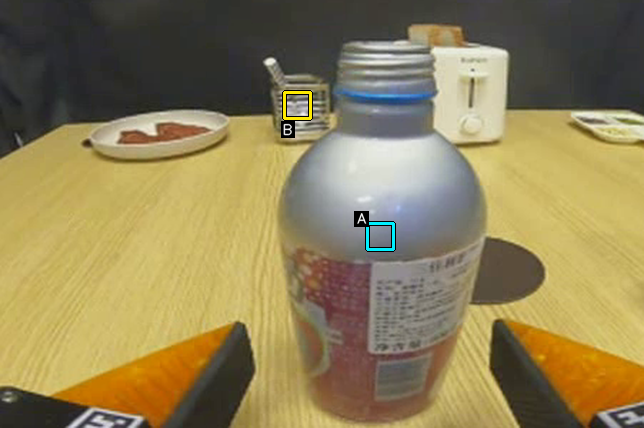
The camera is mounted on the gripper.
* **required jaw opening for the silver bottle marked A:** 0.058 m
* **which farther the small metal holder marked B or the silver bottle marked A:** The small metal holder
